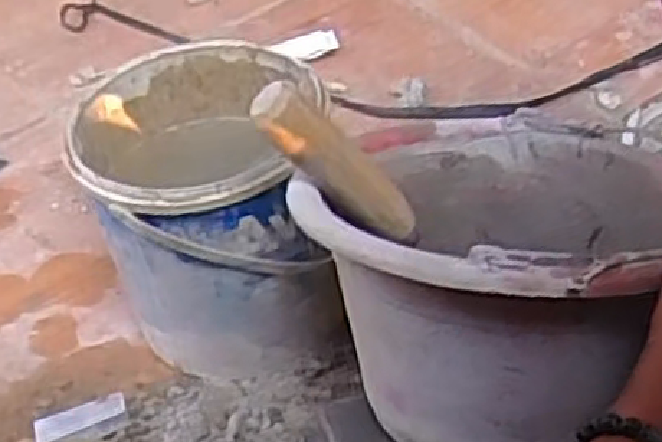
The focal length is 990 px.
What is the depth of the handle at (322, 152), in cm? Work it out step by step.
Endpoints: (262, 91), (413, 242)
True size ~ 12.4 cm
Size in the image = sqrt((413 - 262)**2 + (242 - 91)**2) = 214 px
Depth = focal length * true size / size in the image = 990 * 12.4 / 214 = 57.4 cm
